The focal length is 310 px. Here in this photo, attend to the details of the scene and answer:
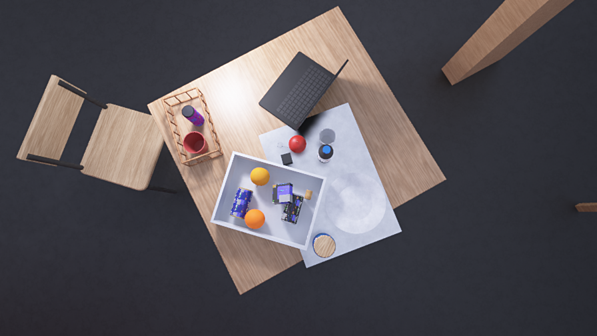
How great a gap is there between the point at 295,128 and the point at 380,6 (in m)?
1.643

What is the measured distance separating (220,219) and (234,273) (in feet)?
0.744

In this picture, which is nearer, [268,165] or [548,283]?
[268,165]

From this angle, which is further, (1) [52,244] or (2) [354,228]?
(1) [52,244]

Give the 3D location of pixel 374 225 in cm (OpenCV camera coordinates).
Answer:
(31.5, 23.5, 129.2)

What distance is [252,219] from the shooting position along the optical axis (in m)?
1.238

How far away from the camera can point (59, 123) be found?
5.196 feet

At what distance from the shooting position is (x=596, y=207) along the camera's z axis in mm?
2005

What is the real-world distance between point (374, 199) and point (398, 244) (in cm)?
99.7

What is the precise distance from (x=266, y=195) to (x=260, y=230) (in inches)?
5.87

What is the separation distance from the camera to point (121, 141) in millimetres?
1833

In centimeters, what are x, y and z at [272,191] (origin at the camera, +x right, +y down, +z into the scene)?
(-10.5, 9.4, 127.8)

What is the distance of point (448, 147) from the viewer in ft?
7.372

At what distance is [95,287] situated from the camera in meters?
2.160

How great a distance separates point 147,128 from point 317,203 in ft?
3.905

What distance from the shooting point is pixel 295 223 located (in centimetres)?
126.5

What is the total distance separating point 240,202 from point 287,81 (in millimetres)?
570

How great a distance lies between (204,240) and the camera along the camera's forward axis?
2190 millimetres

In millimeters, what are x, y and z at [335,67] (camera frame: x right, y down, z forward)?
(167, -453, 1414)

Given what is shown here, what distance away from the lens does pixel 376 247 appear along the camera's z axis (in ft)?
7.074

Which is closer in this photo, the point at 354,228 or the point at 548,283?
the point at 354,228
